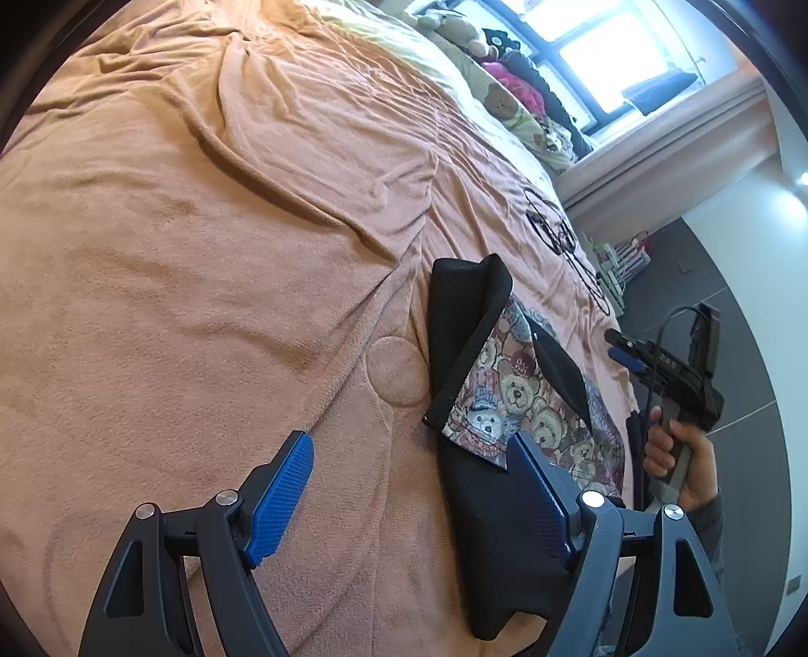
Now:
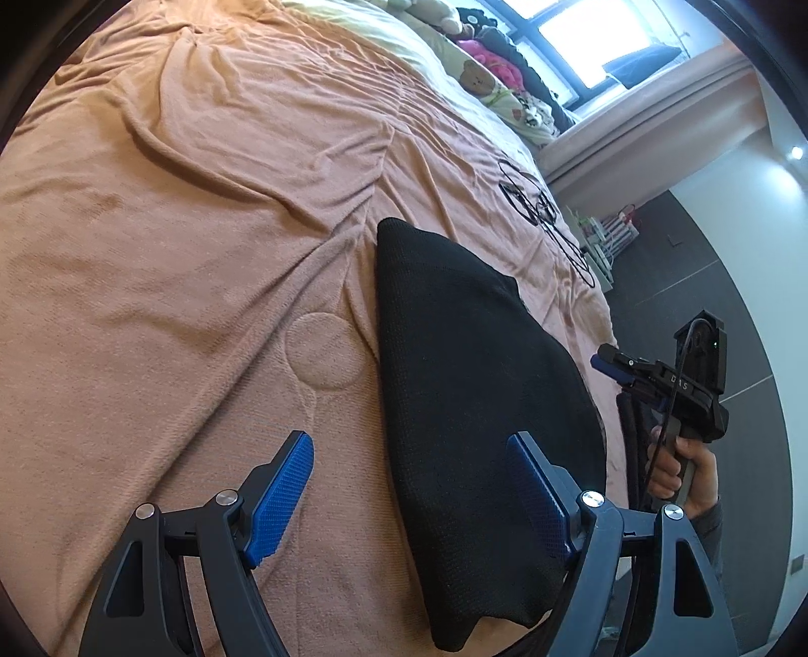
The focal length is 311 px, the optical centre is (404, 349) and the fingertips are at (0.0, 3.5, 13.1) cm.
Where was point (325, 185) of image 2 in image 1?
[385, 213]
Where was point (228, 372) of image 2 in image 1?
[326, 388]
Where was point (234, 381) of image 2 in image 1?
[332, 397]
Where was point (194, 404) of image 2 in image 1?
[294, 417]
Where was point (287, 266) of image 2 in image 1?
[365, 292]
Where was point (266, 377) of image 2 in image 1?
[353, 393]
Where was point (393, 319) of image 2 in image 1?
[444, 343]
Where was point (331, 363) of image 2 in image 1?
[405, 383]
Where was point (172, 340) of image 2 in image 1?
[264, 355]
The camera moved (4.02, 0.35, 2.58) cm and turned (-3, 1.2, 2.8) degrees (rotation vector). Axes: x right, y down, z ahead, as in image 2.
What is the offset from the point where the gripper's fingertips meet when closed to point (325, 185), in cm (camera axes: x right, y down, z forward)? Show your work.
Same point in image 1: (385, 213)
Lens distortion: too large to triangulate
Estimated depth: about 24.5 cm
Right of the camera: about -7.1 cm
Down from the camera: about -14.8 cm
From the fingertips = (right, down, depth) - fingertips = (-7.1, -14.8, 24.5) - (0.0, 3.5, 13.1) = (-7.1, -18.3, 11.4) cm
Would closing now pinch that exact spot? no
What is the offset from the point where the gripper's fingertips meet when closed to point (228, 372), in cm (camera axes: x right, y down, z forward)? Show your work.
Same point in image 1: (326, 388)
Lens distortion: too large to triangulate
Estimated depth: about 13.1 cm
Right of the camera: about -8.4 cm
Down from the camera: about 1.1 cm
From the fingertips = (right, down, depth) - fingertips = (-8.4, 1.1, 13.1) - (0.0, 3.5, 13.1) = (-8.4, -2.4, 0.0) cm
Would closing now pinch that exact spot? no
